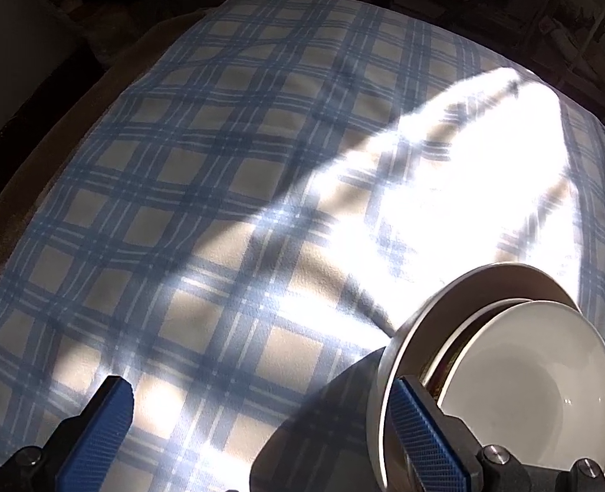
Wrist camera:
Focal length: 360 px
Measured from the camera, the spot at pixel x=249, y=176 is 23.3 centimetres away.
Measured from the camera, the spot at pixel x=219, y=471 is 15.6 centimetres away.
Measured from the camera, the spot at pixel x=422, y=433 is 8.8 centimetres away.
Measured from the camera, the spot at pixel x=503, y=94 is 31.1 centimetres away.
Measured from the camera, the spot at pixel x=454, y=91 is 29.9 centimetres away.
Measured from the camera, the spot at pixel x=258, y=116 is 25.9 centimetres away.
